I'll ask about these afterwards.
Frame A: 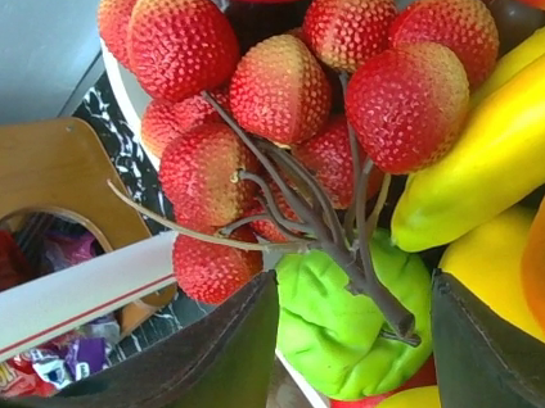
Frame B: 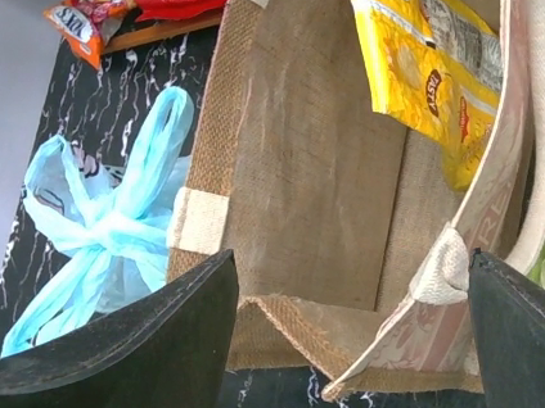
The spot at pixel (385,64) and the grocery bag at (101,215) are 223 mm apart.
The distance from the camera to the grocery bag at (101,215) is 410 mm.
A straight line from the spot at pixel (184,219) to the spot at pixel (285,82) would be 123 mm long.
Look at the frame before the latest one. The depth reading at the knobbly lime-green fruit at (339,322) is 197 mm.
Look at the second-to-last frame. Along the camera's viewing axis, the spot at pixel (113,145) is 522 mm out.
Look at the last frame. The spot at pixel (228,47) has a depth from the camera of 358 mm.
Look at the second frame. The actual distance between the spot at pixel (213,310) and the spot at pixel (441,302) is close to 149 mm.
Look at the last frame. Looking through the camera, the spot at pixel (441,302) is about 245 mm away.
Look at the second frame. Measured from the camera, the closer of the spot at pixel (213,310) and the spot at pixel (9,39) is the spot at pixel (213,310).
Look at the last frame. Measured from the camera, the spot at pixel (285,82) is 391 mm away.
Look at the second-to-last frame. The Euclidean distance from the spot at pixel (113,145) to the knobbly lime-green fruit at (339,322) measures 376 mm.
